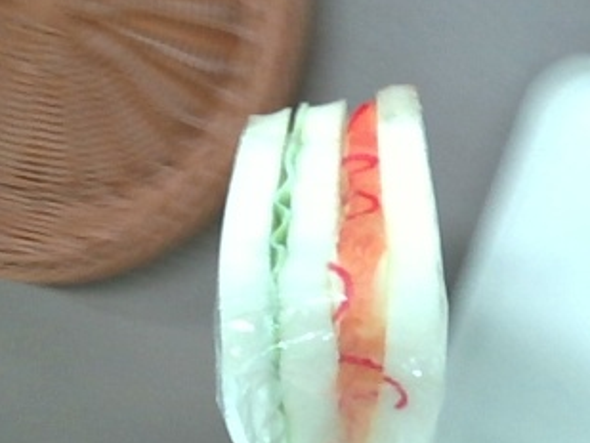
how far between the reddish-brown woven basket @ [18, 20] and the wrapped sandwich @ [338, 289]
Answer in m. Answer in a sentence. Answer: From the reddish-brown woven basket @ [18, 20] to the wrapped sandwich @ [338, 289] it is 0.359 metres.
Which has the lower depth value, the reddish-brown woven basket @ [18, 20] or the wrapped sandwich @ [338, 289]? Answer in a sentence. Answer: Measured from the camera, the closer of the reddish-brown woven basket @ [18, 20] and the wrapped sandwich @ [338, 289] is the wrapped sandwich.
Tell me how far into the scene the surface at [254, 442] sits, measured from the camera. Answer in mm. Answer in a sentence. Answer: In this image, the depth of the surface at [254, 442] is roughly 136 millimetres.
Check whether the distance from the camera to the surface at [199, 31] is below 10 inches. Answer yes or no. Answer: No
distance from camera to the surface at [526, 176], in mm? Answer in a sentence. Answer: From where the picture was taken, the surface at [526, 176] is about 382 millimetres away.
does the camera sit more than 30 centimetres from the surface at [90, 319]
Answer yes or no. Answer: Yes
